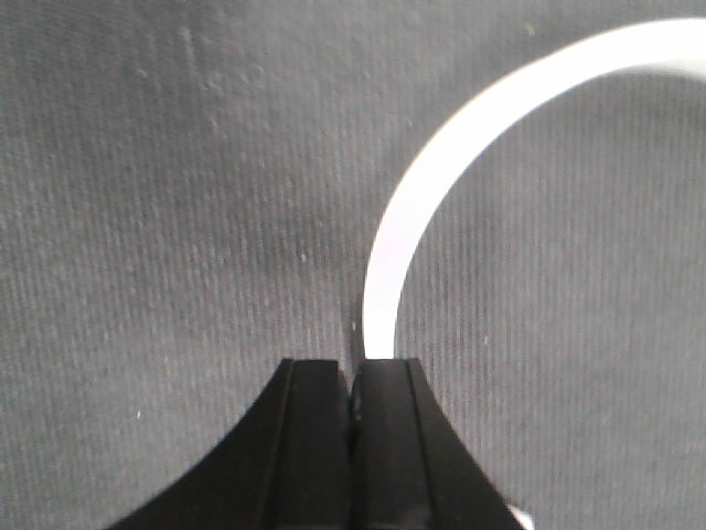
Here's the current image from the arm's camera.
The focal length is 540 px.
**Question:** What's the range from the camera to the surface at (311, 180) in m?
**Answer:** The depth is 0.153 m.

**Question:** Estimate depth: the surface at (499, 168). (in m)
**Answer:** It's roughly 0.156 m from the lens.

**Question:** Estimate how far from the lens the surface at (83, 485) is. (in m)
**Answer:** Looks like 0.172 m.

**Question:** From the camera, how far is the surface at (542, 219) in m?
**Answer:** 0.159 m, roughly.

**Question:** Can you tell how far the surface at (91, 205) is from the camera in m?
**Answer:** I'd estimate 0.152 m.

